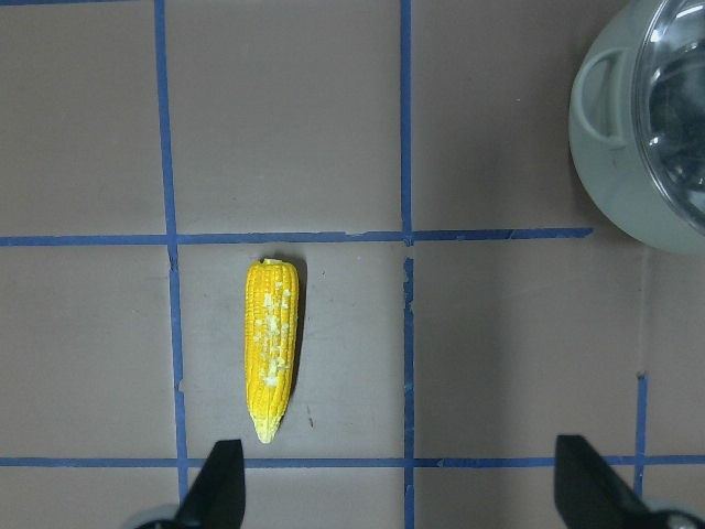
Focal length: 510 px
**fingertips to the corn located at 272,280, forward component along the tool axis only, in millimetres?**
325 millimetres

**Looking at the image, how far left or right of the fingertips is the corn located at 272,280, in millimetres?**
91 millimetres to the left

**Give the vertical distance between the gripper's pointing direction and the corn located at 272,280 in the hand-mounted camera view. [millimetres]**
10 millimetres up

